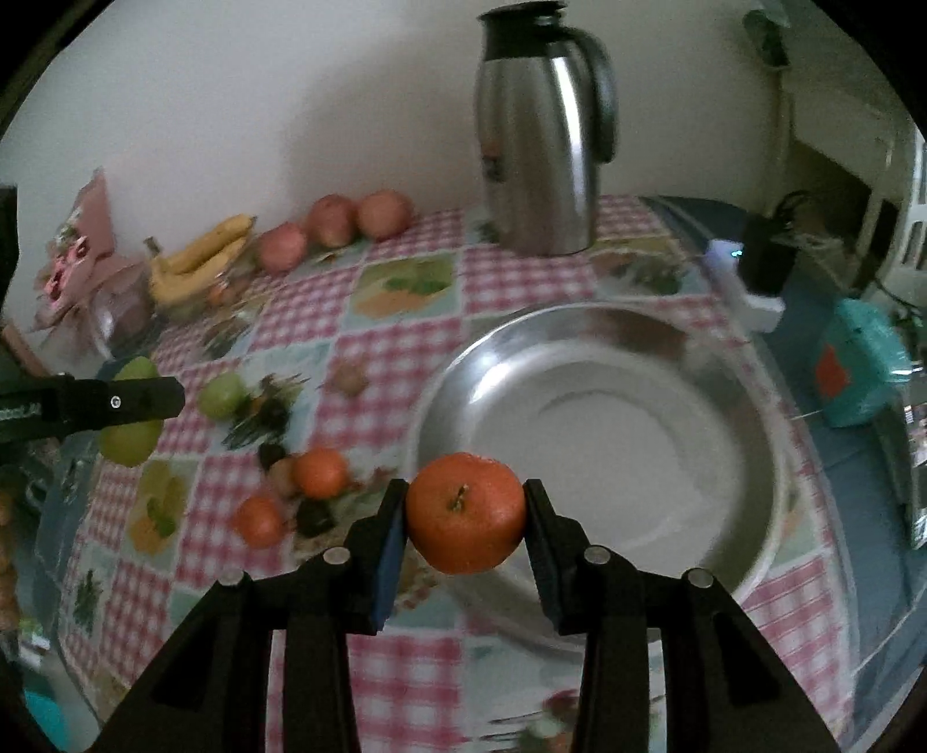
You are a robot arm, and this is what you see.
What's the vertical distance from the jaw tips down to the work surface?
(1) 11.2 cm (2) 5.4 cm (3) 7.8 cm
(3)
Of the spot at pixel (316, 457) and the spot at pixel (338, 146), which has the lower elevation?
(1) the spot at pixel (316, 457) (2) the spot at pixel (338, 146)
(1)
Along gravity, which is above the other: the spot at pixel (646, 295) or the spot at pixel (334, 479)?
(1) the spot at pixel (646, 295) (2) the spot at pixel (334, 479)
(2)
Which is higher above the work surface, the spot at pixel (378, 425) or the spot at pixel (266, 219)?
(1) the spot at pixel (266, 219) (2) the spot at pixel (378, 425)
(1)
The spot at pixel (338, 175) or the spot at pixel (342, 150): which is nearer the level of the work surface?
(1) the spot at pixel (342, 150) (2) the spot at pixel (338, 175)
(2)
